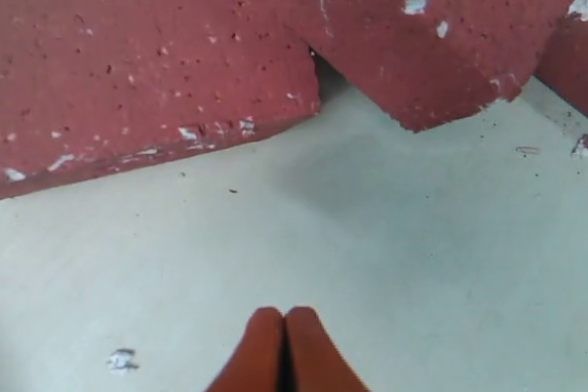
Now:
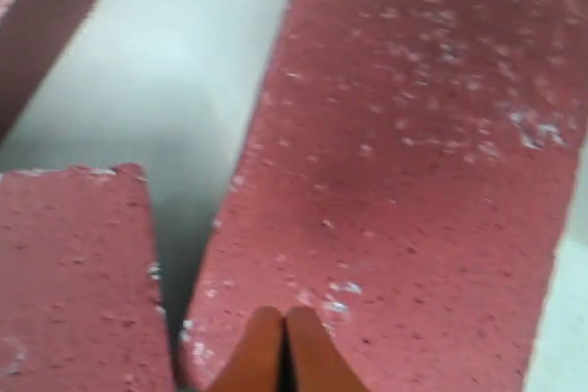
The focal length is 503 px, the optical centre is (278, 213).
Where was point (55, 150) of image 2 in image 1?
out of view
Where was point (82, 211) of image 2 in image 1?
out of view
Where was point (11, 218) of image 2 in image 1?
out of view
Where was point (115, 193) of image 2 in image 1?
out of view
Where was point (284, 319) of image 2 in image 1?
on the gripper
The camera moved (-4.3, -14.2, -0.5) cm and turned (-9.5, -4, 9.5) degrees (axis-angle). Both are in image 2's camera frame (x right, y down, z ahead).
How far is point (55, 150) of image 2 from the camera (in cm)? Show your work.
Same point in image 1: out of view, so can't triangulate
Depth by eye ≈ 21.4 cm
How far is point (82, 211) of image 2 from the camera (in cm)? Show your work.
Same point in image 1: out of view, so can't triangulate
Depth by eye ≈ 16.5 cm
